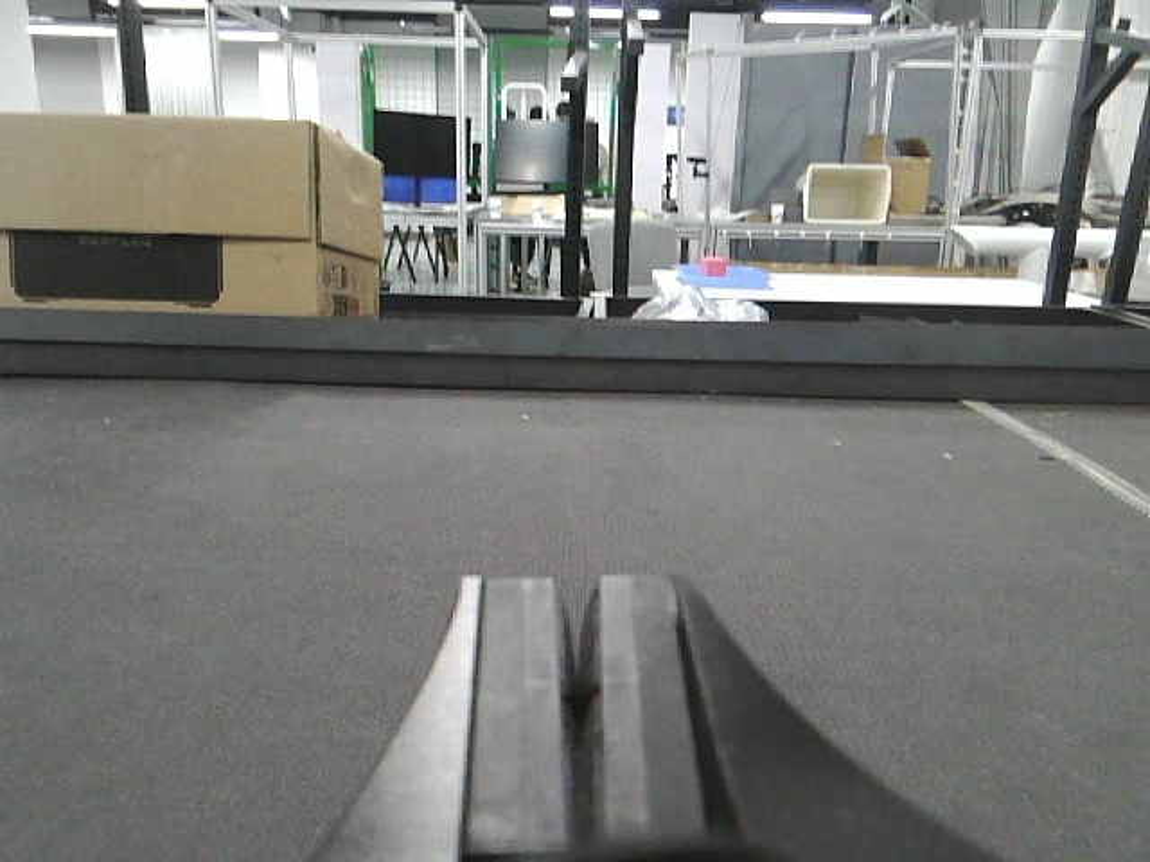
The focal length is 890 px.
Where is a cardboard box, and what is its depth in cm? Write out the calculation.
Pixel: (130, 214)
Endpoints: (187, 310), (193, 119)
Span in the image = sqrt((193 - 187)**2 + (310 - 119)**2) = 191 px
Physical span ~ 20.7 cm
Depth = focal length * physical span / span in the image = 890 * 20.7 / 191 = 96.5 cm
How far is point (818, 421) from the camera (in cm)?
88.6
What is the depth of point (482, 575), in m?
0.553
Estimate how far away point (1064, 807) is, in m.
0.360
